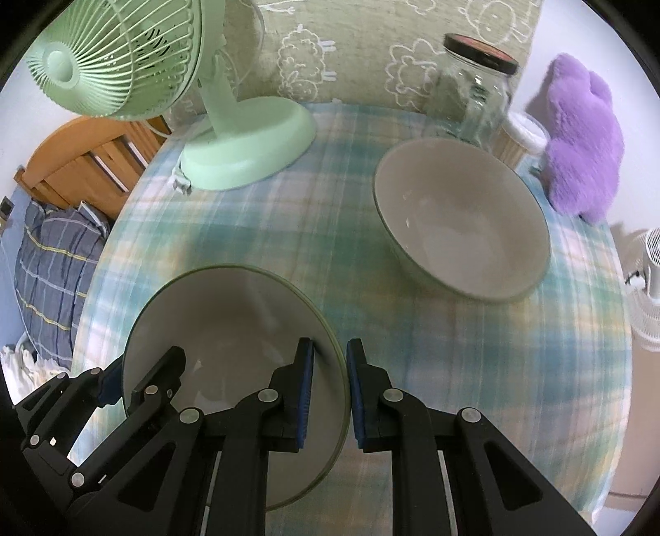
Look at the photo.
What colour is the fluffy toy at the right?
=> Purple
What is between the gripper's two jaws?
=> The rim of a bowl
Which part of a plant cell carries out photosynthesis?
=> The chloroplast
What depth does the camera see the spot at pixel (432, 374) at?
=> I'd estimate 0.163 m.
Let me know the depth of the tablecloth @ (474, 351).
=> Approximately 0.166 m.
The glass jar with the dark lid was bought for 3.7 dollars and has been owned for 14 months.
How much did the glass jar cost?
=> The glass jar cost 3.7 dollars.
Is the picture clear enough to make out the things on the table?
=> Yes, it is evenly lit and mostly sharp.
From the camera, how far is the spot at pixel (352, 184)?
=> Maybe 0.227 m.
